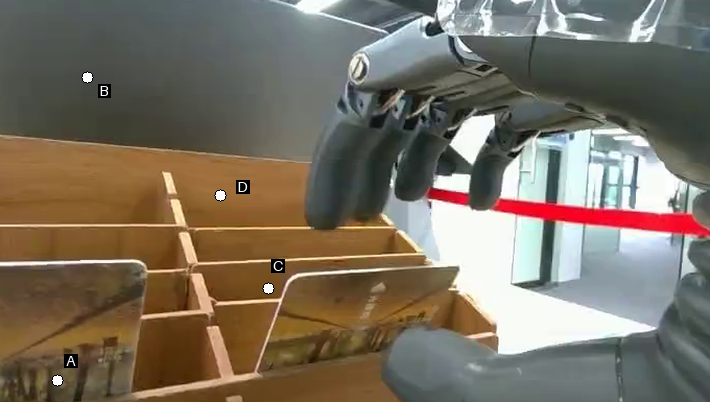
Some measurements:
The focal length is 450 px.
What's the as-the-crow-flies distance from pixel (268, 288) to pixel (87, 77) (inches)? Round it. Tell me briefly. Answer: Roughly 7 in.
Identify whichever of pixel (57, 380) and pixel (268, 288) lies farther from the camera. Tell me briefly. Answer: The more distant is pixel (268, 288).
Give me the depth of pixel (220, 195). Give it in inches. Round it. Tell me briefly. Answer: Close to 9 in.
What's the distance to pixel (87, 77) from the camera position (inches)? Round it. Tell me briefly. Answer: It's roughly 10 in from the lens.
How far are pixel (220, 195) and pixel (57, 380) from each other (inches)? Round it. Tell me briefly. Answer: Around 5 in.
